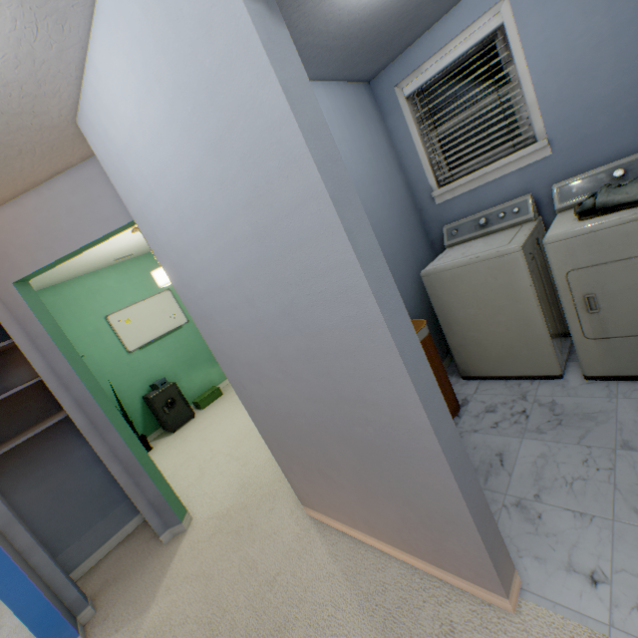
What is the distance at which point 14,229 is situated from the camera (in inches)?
75.8

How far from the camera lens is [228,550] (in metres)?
2.07

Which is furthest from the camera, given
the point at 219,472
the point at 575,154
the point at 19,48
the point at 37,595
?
the point at 219,472

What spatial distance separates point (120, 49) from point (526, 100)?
241 cm

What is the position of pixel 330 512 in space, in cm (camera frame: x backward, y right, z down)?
(-181, 7, 110)

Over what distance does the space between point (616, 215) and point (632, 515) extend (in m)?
1.37

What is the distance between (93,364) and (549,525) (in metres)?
5.06

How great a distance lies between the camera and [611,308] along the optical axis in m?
1.77

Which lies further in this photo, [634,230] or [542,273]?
[542,273]

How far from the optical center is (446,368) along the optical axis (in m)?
2.88

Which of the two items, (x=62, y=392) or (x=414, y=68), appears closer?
(x=62, y=392)

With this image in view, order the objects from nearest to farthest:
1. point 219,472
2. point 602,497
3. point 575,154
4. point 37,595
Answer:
point 602,497
point 37,595
point 575,154
point 219,472

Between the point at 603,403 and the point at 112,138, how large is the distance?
285 cm

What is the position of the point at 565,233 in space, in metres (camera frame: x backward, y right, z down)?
(-1.75, 1.35, -0.47)

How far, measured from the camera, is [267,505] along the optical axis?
7.52ft

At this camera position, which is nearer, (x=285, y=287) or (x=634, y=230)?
(x=285, y=287)

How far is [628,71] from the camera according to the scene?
184cm

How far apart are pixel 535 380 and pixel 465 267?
3.08ft

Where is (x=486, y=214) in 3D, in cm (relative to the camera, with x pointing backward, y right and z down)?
(-252, 133, -82)

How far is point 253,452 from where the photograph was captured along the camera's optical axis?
121 inches

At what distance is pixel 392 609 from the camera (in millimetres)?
1357

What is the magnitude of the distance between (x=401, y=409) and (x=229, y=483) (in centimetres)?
231

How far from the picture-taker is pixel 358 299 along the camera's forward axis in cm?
93
